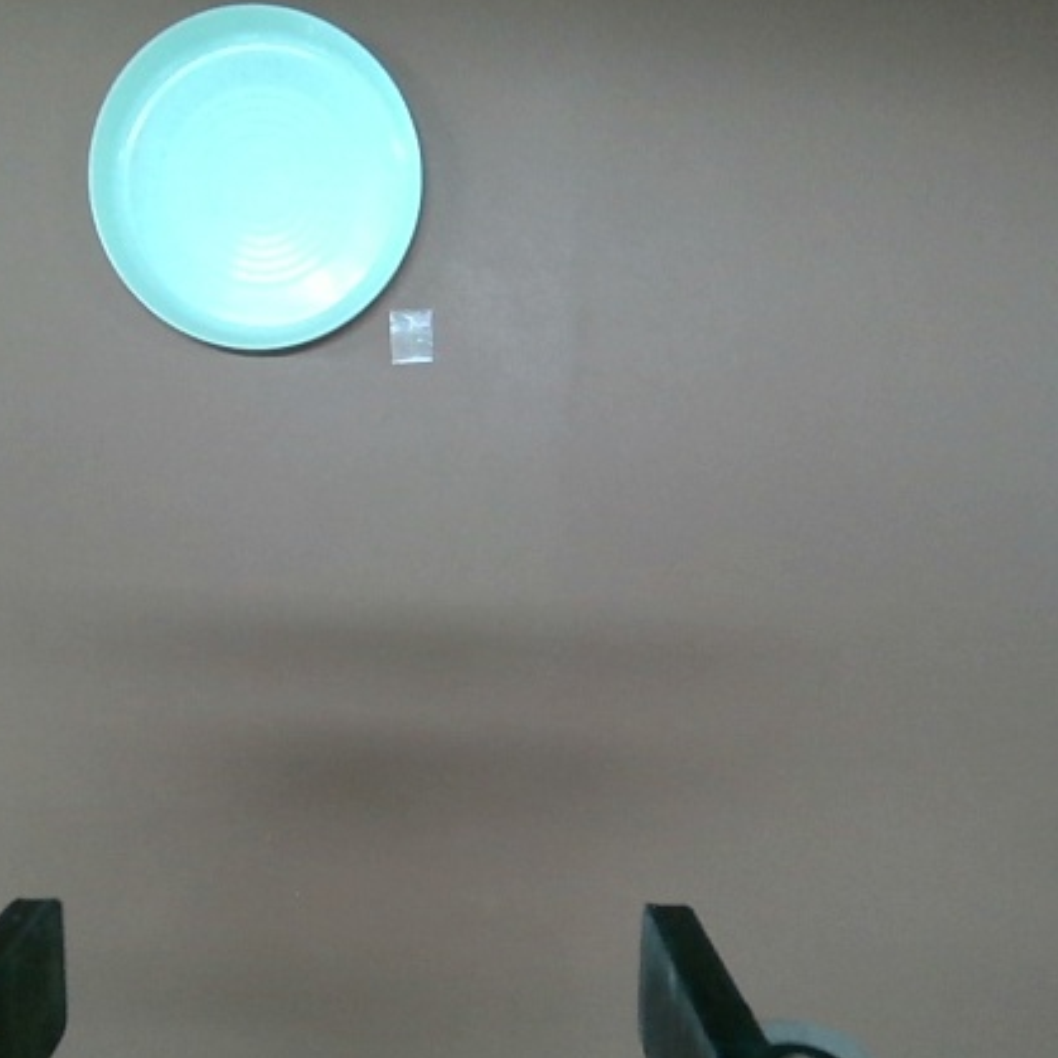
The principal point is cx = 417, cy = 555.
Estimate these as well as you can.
In centimetres, what is the displacement from the camera's optical center to the small white square? Use the axes x right, y down, z forward.
(-0.7, -13.0, 56.1)
